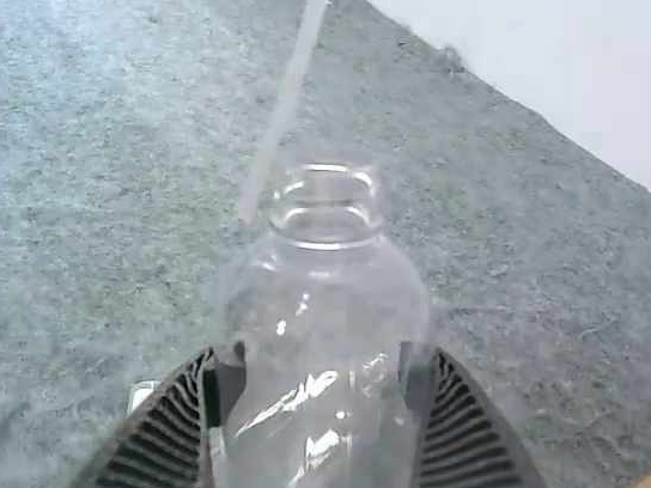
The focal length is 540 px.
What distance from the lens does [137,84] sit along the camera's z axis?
37.6 centimetres

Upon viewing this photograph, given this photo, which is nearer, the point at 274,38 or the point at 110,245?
the point at 110,245

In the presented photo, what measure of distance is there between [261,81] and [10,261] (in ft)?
0.71

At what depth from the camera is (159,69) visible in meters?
0.39

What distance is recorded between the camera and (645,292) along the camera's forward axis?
1.065 ft

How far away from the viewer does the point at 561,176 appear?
0.38 m

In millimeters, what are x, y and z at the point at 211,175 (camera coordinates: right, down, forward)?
(-70, -42, 334)

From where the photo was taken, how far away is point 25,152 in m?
0.32

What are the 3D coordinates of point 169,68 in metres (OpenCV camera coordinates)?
(-0.113, -0.127, 0.395)

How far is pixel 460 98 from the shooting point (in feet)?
1.45

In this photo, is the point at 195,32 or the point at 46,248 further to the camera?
the point at 195,32

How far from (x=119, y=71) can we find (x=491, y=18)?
30.2cm

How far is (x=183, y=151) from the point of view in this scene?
342 mm

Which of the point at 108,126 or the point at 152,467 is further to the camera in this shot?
the point at 108,126

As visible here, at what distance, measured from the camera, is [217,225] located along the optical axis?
30.8 centimetres

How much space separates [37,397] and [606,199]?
1.173 feet

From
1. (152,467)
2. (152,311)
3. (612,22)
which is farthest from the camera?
(612,22)

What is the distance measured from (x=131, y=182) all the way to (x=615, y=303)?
0.951ft

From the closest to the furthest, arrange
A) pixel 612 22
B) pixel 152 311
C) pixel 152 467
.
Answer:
1. pixel 152 467
2. pixel 152 311
3. pixel 612 22

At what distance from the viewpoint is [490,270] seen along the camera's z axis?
32.0cm

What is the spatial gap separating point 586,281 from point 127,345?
258 mm

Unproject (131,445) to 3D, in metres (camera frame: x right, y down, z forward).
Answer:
(-0.031, 0.032, 0.088)

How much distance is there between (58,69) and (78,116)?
5.3 centimetres
